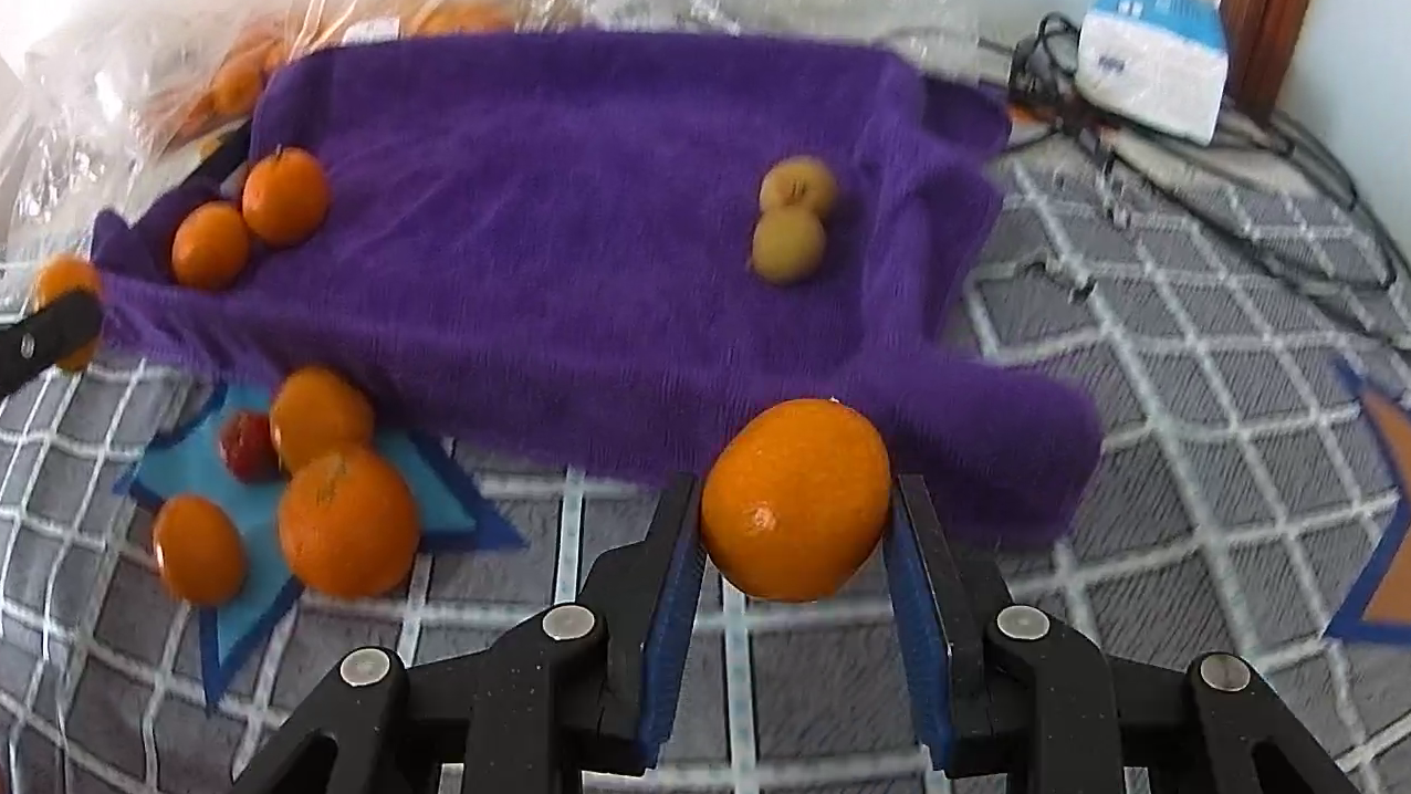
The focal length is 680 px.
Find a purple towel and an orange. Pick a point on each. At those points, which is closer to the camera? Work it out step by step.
Purple towel: pixel (526, 273), depth ≈ 22.7 cm
Orange: pixel (796, 498), depth ≈ 10.1 cm
Comparison: 10.1 < 22.7
Closer to the camera: orange
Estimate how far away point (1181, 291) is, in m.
0.240
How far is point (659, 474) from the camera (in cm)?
17.2
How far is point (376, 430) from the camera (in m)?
0.181
